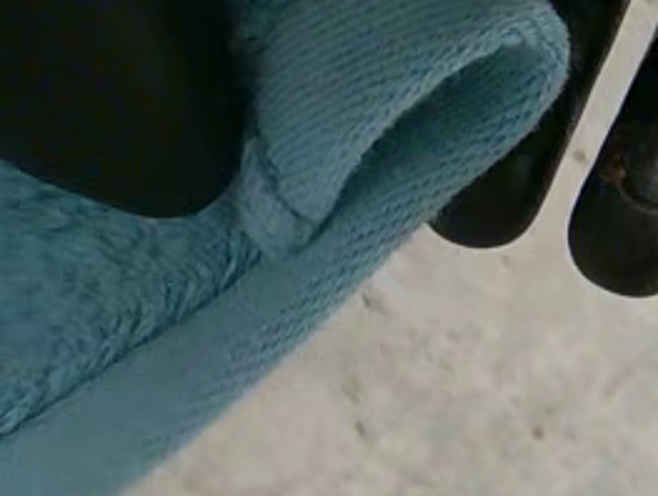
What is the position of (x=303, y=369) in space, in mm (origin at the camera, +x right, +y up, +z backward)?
(-15, -72, -588)

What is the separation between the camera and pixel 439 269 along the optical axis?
62.4 cm

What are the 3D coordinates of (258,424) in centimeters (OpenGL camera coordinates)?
(-4.1, -10.3, -57.4)

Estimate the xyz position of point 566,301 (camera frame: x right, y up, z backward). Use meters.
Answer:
(0.156, -0.035, -0.646)

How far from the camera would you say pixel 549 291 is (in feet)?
2.111

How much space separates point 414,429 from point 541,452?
88mm

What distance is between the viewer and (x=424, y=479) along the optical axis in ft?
1.966

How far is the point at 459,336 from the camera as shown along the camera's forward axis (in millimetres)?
620

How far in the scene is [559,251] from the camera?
2.132 feet

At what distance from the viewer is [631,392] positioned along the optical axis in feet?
2.134

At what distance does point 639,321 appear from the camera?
0.659 metres

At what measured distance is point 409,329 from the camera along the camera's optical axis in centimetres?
61.1

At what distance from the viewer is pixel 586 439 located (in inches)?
25.05
